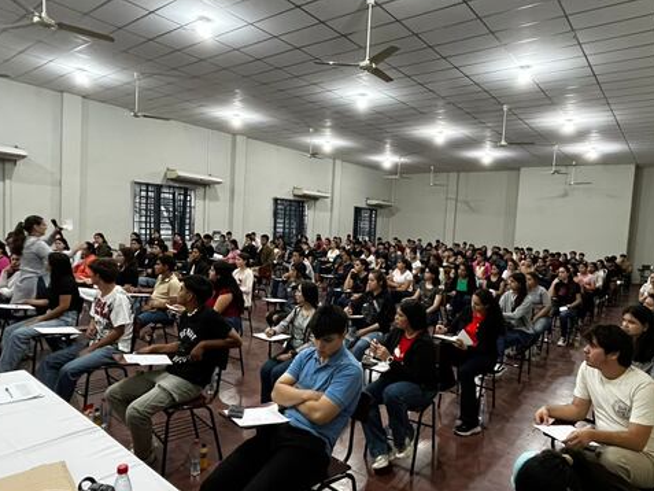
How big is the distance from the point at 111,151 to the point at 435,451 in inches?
396

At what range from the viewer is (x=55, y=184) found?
9.62 m

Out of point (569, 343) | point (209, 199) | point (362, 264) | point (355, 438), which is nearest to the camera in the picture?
point (355, 438)

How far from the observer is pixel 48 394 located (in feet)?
7.11

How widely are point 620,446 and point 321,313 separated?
162cm

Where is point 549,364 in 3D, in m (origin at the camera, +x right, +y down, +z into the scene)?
(3.03, 1.61, 5.52)

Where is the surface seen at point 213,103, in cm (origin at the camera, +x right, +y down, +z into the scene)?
(-239, -304, 939)

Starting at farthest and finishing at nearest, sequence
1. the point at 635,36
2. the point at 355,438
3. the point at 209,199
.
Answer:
the point at 209,199 → the point at 635,36 → the point at 355,438

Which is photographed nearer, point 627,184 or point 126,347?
point 126,347

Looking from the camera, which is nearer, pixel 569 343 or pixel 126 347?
pixel 126 347

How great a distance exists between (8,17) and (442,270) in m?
7.48

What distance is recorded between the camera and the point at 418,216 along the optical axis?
18.1 metres

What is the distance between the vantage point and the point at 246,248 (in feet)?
30.8

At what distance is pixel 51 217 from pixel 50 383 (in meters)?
7.18

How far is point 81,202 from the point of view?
9.99 metres

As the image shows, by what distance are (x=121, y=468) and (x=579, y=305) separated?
22.9 ft

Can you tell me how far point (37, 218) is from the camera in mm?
5288

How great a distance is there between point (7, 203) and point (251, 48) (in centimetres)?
641

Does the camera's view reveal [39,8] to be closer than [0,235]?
Yes

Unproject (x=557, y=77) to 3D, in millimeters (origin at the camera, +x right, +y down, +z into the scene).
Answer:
(3526, -2546, 6263)

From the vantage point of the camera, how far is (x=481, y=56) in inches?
229

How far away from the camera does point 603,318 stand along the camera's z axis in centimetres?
867

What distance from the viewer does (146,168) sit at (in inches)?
434
